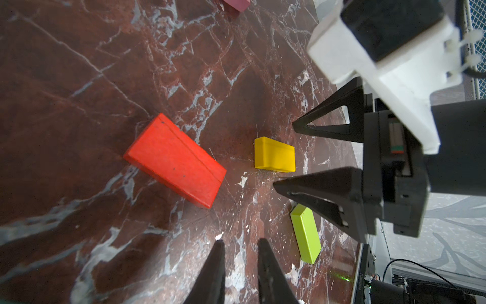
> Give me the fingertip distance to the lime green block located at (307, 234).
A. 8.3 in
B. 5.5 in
B
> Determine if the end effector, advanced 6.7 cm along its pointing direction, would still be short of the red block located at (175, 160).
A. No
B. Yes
A
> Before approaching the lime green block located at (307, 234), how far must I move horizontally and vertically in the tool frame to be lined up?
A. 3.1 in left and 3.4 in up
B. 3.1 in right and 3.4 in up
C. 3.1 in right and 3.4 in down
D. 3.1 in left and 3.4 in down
C
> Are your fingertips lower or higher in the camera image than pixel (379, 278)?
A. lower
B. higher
B
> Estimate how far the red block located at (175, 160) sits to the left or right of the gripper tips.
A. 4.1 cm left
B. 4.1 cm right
A
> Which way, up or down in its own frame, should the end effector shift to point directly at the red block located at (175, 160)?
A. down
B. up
B
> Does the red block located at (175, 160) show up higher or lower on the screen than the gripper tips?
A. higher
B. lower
A
